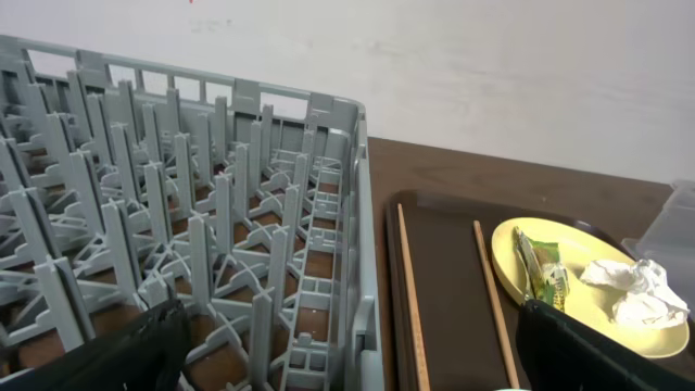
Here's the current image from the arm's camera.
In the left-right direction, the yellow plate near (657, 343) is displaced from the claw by 0.277 m right.
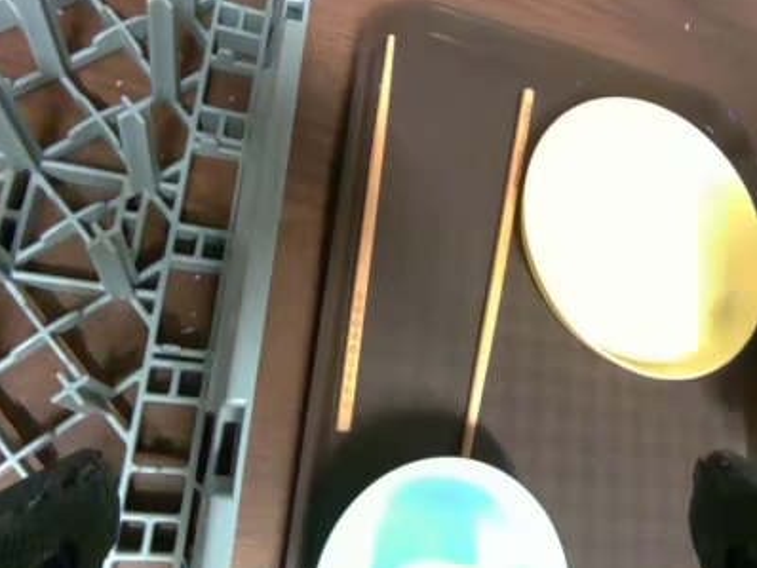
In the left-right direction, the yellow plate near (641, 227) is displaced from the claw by 0.162 m right.
